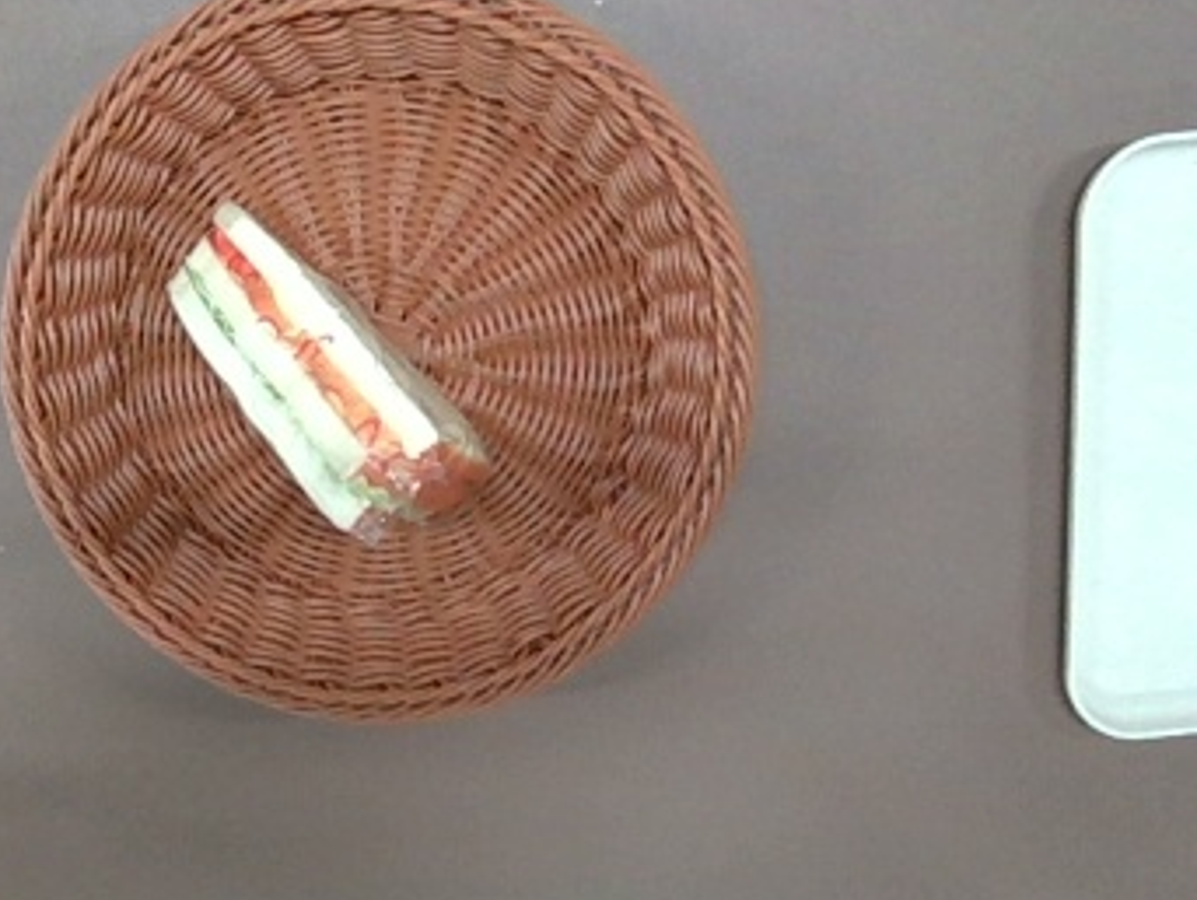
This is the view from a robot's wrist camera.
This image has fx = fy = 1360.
<question>For my lab report, what is the width of the woven basket?
1) 11in
2) 4in
3) 8in
4) 6in</question>
<answer>1)</answer>
